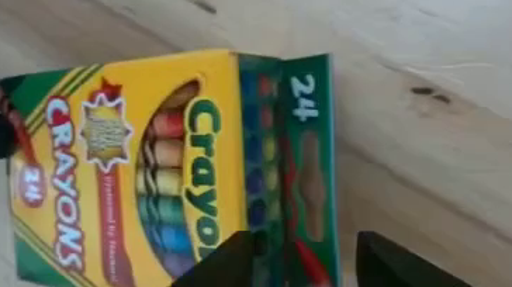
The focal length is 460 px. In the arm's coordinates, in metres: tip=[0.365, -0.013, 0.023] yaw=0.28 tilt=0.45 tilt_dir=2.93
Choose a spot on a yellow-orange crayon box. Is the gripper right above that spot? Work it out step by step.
Yellow-orange crayon box: at (125, 163)
Spot straight below the gripper: (333, 222)
Gap right in the picture ≈ -0.066 m
Gap up in the picture ≈ 0.014 m
Picture right, in the arm's axes = (cos(yaw), sin(yaw)) = (cos(0.28), sin(0.28)) = (0.961, 0.276)
Picture up, in the arm's axes = (-sin(yaw), cos(yaw)) = (-0.276, 0.961)
Move = gap right · picture right + gap up · picture up = -0.066 · (0.961, 0.276) + 0.014 · (-0.276, 0.961) = (-0.067, -0.005) m
Goal = tip + move = (0.365, -0.013) + (-0.067, -0.005) = (0.298, -0.018) m
Distance to move = √((-0.067)² + (-0.005)²) = 0.067 m
Lined up (within 0.02 m)? 0.067 ≥ 0.02, so no
